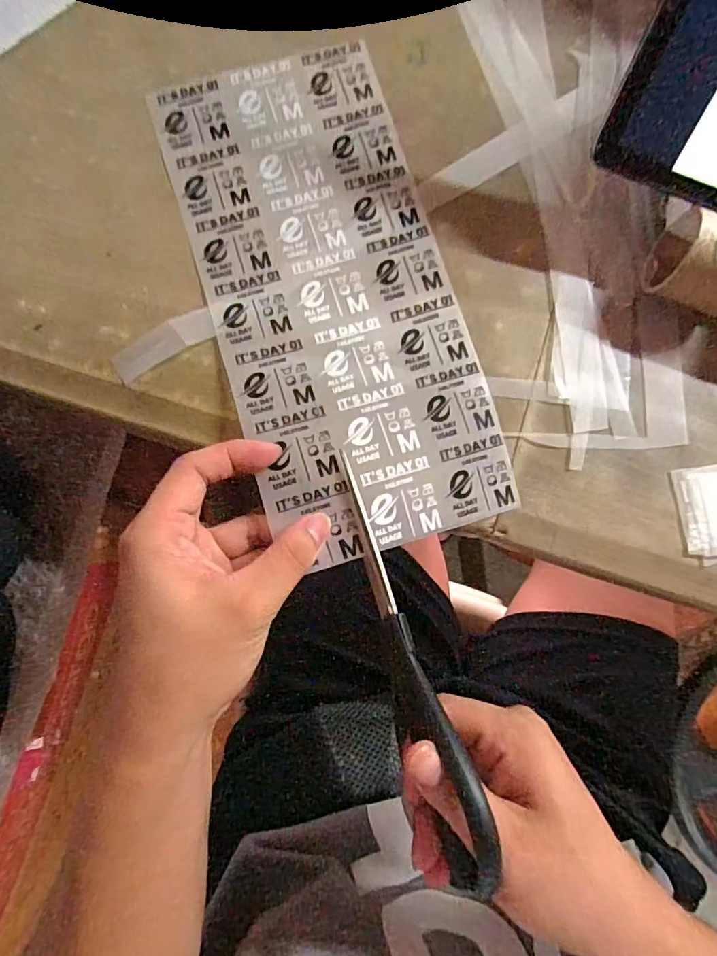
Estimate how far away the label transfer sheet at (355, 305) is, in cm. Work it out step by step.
Endpoints: (265, 63), (406, 544)
Physical size ≈ 27.5 cm
Size in the image = √((406 - 265)² + (544 - 63)²) = 501 px
Focal length ≈ 490 px
Distance = focal length × physical size / size in the image = 490 × 27.5 / 501 = 26.9 cm
